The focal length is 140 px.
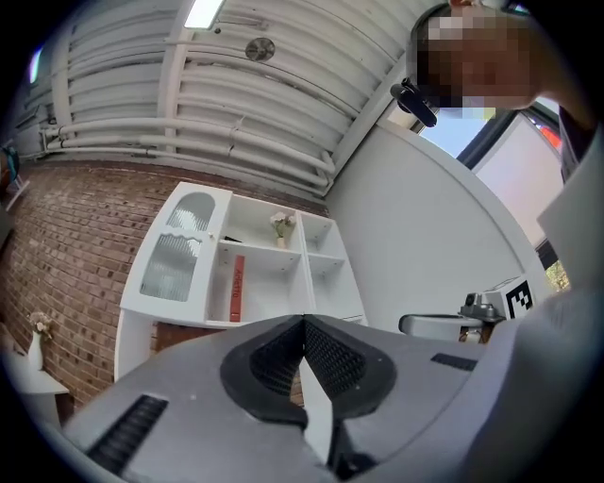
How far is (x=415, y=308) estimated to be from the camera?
0.675 meters

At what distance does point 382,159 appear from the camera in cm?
104.1

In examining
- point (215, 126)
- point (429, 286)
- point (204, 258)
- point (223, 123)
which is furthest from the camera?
point (223, 123)

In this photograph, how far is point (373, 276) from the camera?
1.003 meters

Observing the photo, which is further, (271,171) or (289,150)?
(271,171)

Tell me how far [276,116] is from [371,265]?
162.4 centimetres

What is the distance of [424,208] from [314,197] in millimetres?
1167

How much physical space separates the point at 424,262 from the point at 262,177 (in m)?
1.485

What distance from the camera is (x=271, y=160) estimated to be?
116.0 cm

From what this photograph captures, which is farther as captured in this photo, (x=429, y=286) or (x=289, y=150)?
(x=289, y=150)

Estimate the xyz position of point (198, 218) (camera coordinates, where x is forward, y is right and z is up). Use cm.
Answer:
(55.6, -46.8, 10.3)

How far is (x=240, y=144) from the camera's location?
3.493 ft

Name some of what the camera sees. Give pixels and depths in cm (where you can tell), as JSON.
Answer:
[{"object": "glass-door cabinet", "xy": [176, 250]}, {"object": "red book", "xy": [236, 289], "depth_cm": 47.4}]

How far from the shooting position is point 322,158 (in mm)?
1499

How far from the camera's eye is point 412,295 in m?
0.710

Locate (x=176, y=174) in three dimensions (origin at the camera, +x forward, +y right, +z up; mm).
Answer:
(984, -1167, 621)

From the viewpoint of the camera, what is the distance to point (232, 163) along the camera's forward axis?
3.781 ft

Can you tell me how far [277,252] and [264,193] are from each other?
896 mm
